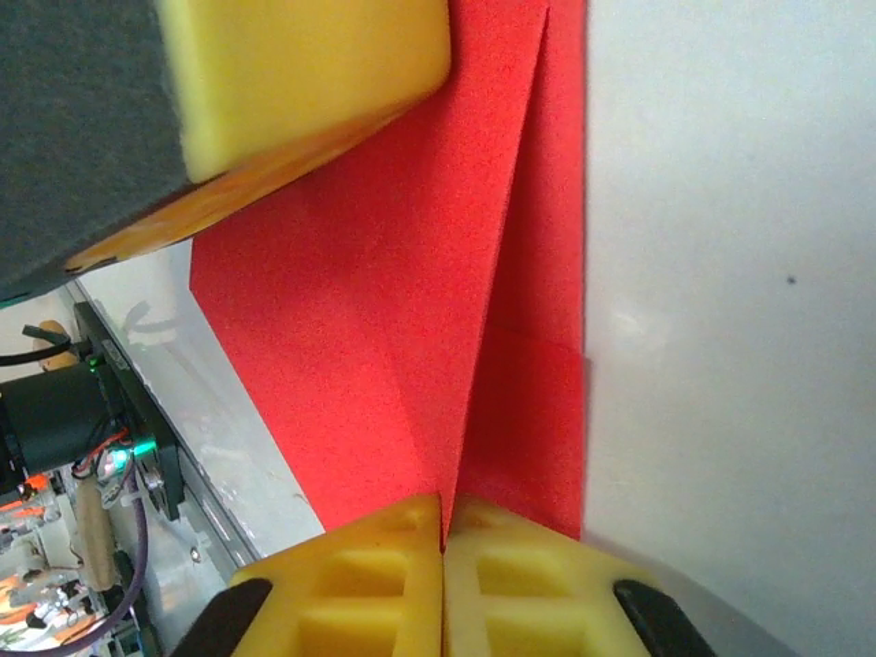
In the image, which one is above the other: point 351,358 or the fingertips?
In the image, point 351,358 is above the fingertips.
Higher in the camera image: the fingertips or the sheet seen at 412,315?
In the camera image, the sheet seen at 412,315 appears higher than the fingertips.
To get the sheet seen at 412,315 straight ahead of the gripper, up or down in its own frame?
The gripper should go up.
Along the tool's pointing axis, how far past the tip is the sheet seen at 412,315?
16 mm more.
